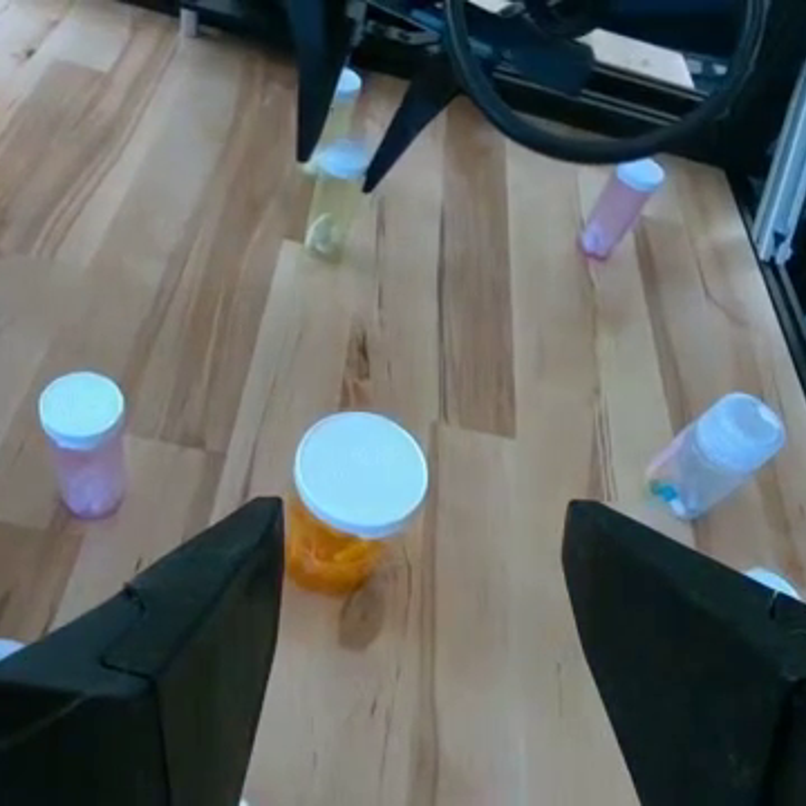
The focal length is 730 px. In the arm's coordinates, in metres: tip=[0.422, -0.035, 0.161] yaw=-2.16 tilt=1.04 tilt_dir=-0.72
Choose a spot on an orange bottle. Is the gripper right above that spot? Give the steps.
Orange bottle: at (357, 498)
Where the gripper would land: (288, 784)
Offset right in the picture ≈ 0.008 m
Offset up in the picture ≈ 0.071 m
Picture right, in the arm's axes = (cos(yaw), sin(yaw)) = (cos(-2.16), sin(-2.16)) = (-0.556, -0.831)
Picture up, in the arm's axes = (-sin(yaw), cos(yaw)) = (0.831, -0.556)
Move = offset right · picture right + offset up · picture up = 0.008 · (-0.556, -0.831) + 0.071 · (0.831, -0.556) = (0.055, -0.046) m
Target = tip + move = (0.422, -0.035) + (0.055, -0.046) = (0.477, -0.081) m
Distance to move = √(0.055² + (-0.046)²) = 0.072 m
Lined up (within 0.02 m)? 0.072 ≥ 0.02, so no
